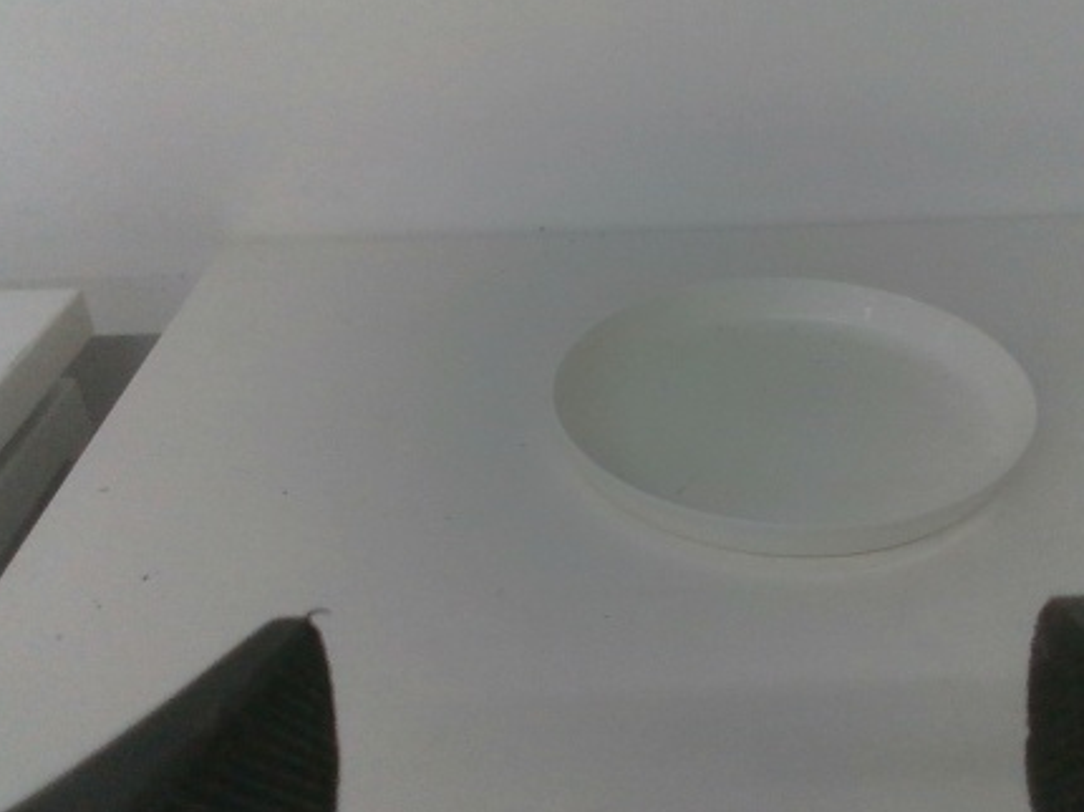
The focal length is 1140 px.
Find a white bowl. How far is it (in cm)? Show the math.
Location: (800, 414)
Opposite edges: (558, 417), (1034, 417)
Apparent span = 1034 - 558 = 476 px
Real span: about 17.9 cm
Distance from the camera = focal length * real span / apparent span = 1140 * 17.9 / 476 = 42.9 cm
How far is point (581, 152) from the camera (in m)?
0.603
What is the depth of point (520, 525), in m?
0.402
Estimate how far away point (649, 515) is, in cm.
39.4
